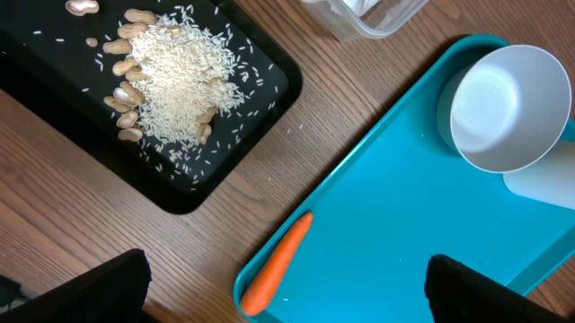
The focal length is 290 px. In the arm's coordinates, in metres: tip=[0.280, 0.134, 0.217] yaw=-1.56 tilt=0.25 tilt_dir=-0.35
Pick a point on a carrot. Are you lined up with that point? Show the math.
Carrot: pixel (258, 295)
Going straight down, the gripper lands at: (268, 147)
Gap right in the picture ≈ -0.014 m
Gap up in the picture ≈ -0.160 m
Picture right, in the arm's axes = (cos(yaw), sin(yaw)) = (cos(-1.56), sin(-1.56)) = (0.011, -1.000)
Picture up, in the arm's axes = (-sin(yaw), cos(yaw)) = (1.000, 0.011)
Move = gap right · picture right + gap up · picture up = -0.014 · (0.011, -1.000) + (-0.160) · (1.000, 0.011) = (-0.160, 0.012) m
Target = tip + move = (0.280, 0.134) + (-0.160, 0.012) = (0.120, 0.146) m
Length of the move = √((-0.160)² + 0.012²) = 0.160 m
Lined up (within 0.02 m)? 0.160 ≥ 0.02, so no
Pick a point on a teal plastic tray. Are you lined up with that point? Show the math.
Teal plastic tray: pixel (404, 205)
Going straight down, the gripper lands at: (268, 147)
Gap right in the picture ≈ 0.157 m
Gap up in the picture ≈ -0.068 m
Picture right, in the arm's axes = (cos(yaw), sin(yaw)) = (cos(-1.56), sin(-1.56)) = (0.011, -1.000)
Picture up, in the arm's axes = (-sin(yaw), cos(yaw)) = (1.000, 0.011)
Move = gap right · picture right + gap up · picture up = 0.157 · (0.011, -1.000) + (-0.068) · (1.000, 0.011) = (-0.066, -0.158) m
Target = tip + move = (0.280, 0.134) + (-0.066, -0.158) = (0.214, -0.024) m
Length of the move = √((-0.066)² + (-0.158)²) = 0.171 m
Lined up (within 0.02 m)? 0.171 ≥ 0.02, so no
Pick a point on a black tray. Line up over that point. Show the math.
Black tray: pixel (50, 66)
Going straight down, the gripper lands at: (268, 147)
Gap right in the picture ≈ -0.208 m
Gap up in the picture ≈ 0.081 m
Picture right, in the arm's axes = (cos(yaw), sin(yaw)) = (cos(-1.56), sin(-1.56)) = (0.011, -1.000)
Picture up, in the arm's axes = (-sin(yaw), cos(yaw)) = (1.000, 0.011)
Move = gap right · picture right + gap up · picture up = -0.208 · (0.011, -1.000) + 0.081 · (1.000, 0.011) = (0.079, 0.209) m
Target = tip + move = (0.280, 0.134) + (0.079, 0.209) = (0.359, 0.343) m
Length of the move = √(0.079² + 0.209²) = 0.223 m
Lined up before moving (within 0.02 m)? 0.223 ≥ 0.02, so no
